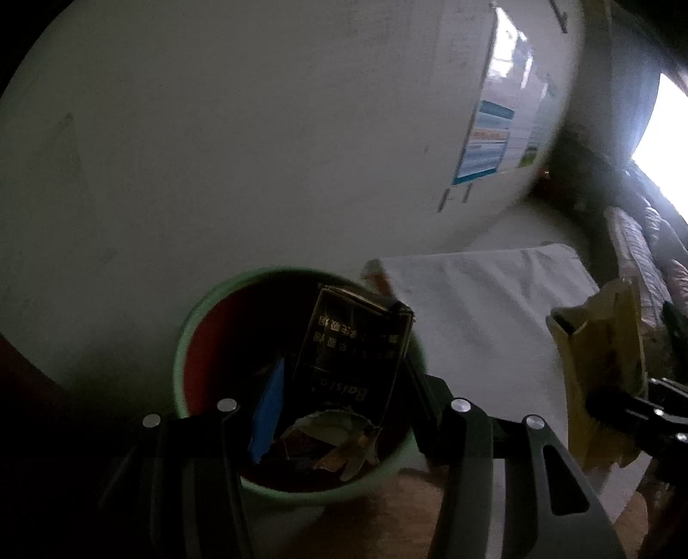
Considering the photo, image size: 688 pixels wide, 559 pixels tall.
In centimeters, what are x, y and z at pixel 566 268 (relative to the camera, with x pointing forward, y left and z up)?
(41.2, -47.5, 4.5)

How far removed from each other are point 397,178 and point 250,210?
31.9 cm

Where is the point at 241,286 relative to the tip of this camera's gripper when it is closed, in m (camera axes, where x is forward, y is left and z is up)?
(0.142, 0.110, 0.039)

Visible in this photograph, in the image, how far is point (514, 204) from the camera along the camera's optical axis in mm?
1445

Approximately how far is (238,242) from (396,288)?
0.234 m

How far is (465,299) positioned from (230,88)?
389 millimetres

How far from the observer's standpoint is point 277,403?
9.1 centimetres

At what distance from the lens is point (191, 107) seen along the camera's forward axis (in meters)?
0.194

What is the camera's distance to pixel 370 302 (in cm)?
11.9

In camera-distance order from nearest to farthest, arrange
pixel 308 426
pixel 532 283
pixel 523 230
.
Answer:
pixel 308 426, pixel 532 283, pixel 523 230

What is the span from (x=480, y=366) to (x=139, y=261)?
1.428ft

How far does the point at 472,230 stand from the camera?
110.9cm

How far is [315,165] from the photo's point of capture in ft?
1.195

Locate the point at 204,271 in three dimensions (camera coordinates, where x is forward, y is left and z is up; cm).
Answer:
(35.2, 20.4, 2.8)

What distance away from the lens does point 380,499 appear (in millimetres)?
170

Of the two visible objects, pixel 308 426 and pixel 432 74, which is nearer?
pixel 308 426

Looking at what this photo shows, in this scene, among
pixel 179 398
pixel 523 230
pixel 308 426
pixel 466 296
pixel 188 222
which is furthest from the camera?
pixel 523 230

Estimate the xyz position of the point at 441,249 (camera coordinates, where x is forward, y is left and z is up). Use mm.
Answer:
(971, -381, 158)

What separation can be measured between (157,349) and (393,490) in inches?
16.25

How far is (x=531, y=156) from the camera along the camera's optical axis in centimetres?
112.5

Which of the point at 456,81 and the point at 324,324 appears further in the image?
the point at 456,81

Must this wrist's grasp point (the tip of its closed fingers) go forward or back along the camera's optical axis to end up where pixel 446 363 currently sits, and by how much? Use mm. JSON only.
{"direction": "forward", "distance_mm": 133}

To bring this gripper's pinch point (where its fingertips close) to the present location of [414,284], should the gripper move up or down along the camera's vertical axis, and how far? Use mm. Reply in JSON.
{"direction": "up", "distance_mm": 42}

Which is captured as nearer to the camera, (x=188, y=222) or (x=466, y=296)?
(x=188, y=222)

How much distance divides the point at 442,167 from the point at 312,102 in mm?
432

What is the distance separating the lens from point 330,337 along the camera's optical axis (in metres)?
0.114

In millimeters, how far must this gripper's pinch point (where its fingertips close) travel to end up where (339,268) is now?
467
